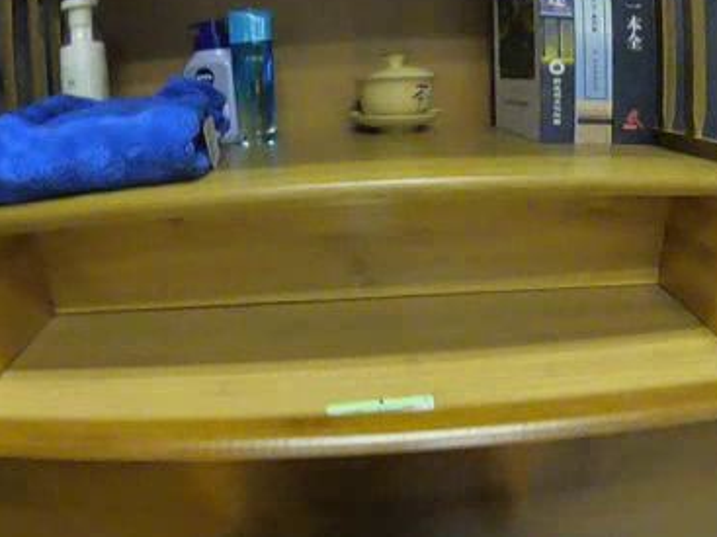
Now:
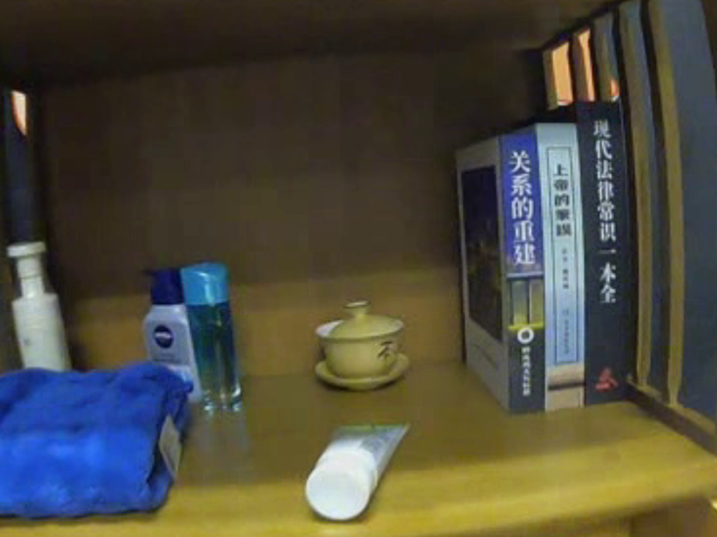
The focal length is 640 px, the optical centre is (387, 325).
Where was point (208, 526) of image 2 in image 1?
[244, 187]
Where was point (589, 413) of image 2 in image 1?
[617, 147]
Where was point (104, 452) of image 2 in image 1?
[152, 116]
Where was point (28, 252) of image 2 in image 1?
[80, 4]
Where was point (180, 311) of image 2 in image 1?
[223, 53]
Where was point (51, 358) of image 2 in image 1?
[95, 93]
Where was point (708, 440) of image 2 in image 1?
out of view
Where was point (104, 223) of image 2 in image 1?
[153, 3]
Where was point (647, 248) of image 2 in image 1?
[670, 14]
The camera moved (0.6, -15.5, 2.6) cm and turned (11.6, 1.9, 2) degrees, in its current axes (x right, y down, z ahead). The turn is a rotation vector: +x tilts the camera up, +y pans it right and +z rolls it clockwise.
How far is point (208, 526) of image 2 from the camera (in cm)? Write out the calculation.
In image 1: (244, 187)
Lens distortion: too large to triangulate
Depth ≈ 35.8 cm
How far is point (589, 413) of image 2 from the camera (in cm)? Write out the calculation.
In image 1: (617, 147)
Lens distortion: too large to triangulate
Depth ≈ 50.4 cm
